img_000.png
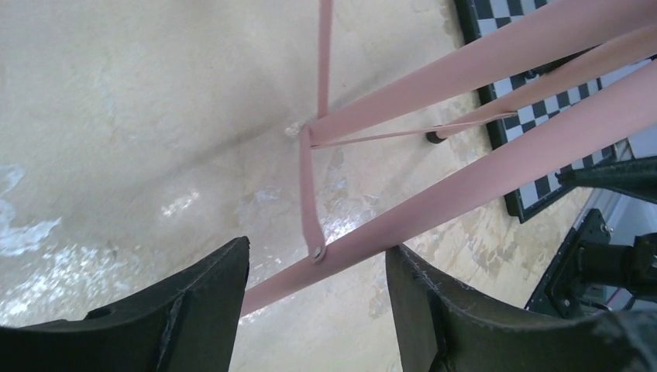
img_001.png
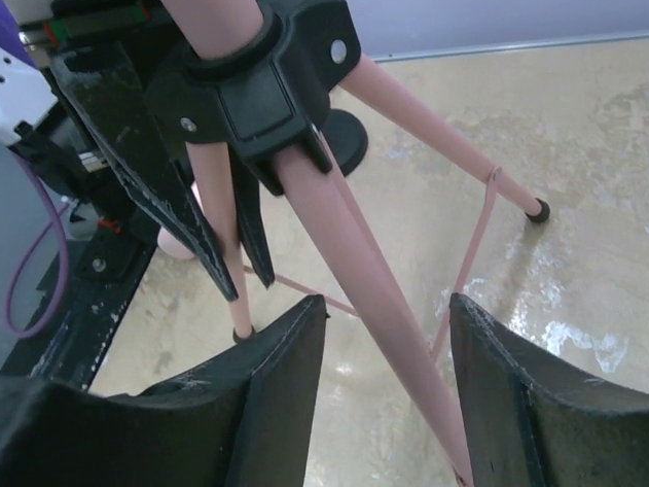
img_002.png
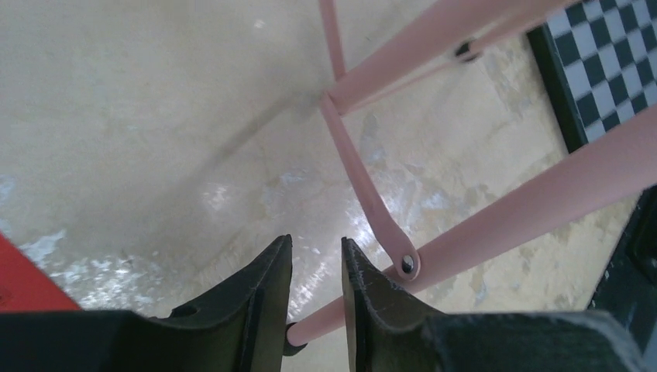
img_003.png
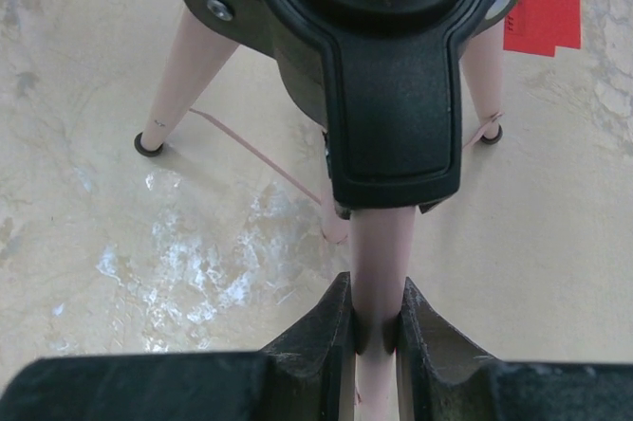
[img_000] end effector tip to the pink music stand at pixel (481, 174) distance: 8 centimeters
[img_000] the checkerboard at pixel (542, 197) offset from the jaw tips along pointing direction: 22 centimeters
